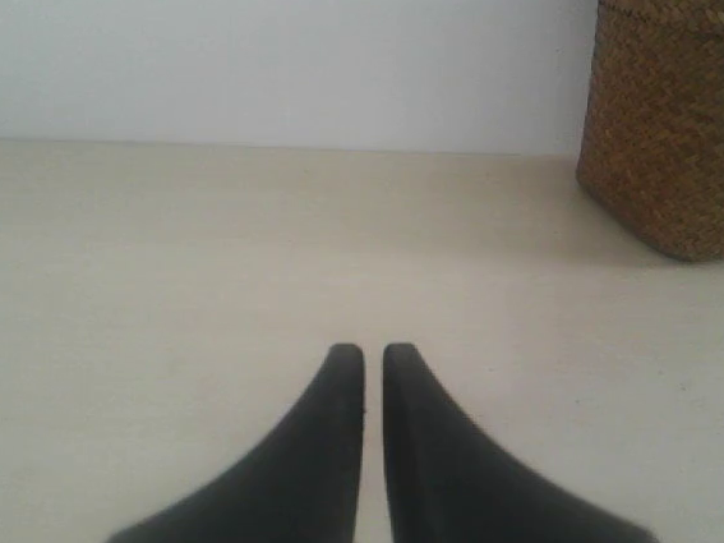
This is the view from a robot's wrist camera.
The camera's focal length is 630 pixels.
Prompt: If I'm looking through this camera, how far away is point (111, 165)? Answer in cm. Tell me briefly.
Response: Somewhere near 62.9 centimeters.

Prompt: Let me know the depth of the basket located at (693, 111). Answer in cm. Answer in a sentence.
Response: It's roughly 43.5 centimeters from the lens.

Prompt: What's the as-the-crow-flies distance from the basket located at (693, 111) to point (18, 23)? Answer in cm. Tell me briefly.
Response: Around 60.8 centimeters, point to point.

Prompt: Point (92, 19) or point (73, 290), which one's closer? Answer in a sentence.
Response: Point (73, 290) is nearer the lens.

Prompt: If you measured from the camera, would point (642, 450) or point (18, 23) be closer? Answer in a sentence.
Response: Point (642, 450) is closest.

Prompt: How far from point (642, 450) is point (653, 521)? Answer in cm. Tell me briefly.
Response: Around 4.4 centimeters.

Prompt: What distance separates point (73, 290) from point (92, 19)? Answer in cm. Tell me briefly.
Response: roughly 30.3 centimeters

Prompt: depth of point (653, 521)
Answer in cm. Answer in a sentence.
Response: It's about 30.7 centimeters away.

